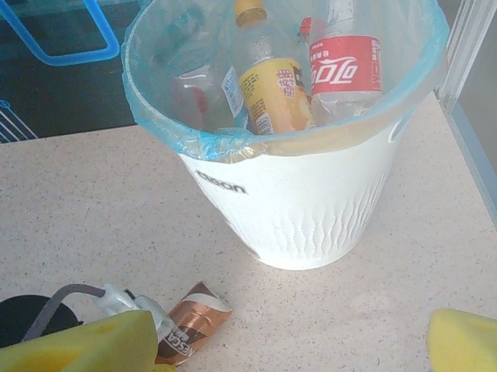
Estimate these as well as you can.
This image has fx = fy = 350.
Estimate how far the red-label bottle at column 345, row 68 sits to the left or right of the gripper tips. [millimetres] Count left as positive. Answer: -48
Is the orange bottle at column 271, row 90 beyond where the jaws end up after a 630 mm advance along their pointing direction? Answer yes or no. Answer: no
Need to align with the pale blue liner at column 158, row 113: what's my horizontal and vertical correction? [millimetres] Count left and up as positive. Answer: [93, 14]
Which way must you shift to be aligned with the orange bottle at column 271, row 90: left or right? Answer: left
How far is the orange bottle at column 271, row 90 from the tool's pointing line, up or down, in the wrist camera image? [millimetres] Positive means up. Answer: 18
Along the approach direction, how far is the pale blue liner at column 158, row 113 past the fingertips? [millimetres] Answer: 184
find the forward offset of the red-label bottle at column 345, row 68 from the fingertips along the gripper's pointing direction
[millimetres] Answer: 244
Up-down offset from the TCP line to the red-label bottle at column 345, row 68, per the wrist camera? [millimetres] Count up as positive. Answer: 38
